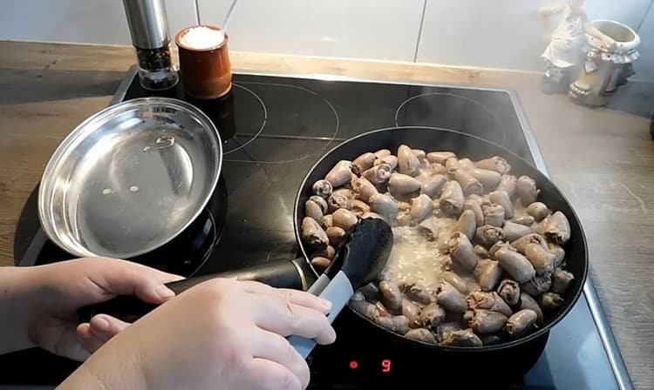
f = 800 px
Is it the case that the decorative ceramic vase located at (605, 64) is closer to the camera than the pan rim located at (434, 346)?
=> no
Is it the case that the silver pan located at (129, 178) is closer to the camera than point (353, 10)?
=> yes
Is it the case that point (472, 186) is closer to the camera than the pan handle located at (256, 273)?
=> no
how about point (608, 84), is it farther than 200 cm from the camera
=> no
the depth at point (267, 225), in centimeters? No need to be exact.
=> 85
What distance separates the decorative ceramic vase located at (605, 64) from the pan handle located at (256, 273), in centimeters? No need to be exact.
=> 57
